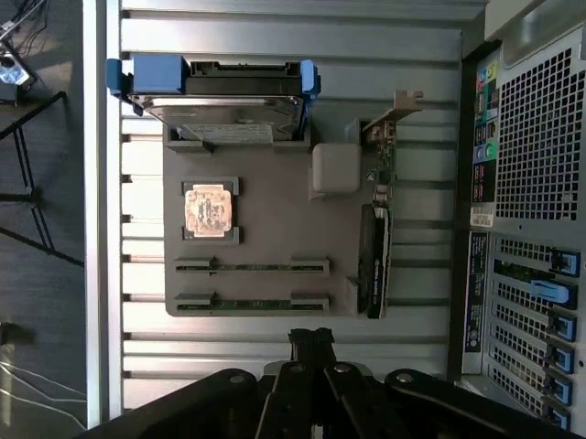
Input: Can you tell me which is farther away, the processor chip or the upright expansion card?
Output: the processor chip
Input: How wide does the processor chip measure? A rough figure will do.
Output: 5 cm
Input: Please tell me whether the silver hard drive or the holder is farther from the camera.
Output: the holder
Input: Give me the direct distance from the silver hard drive at pixel (221, 110) to the holder at pixel (234, 235). A rough figure will do.
Output: 15 cm
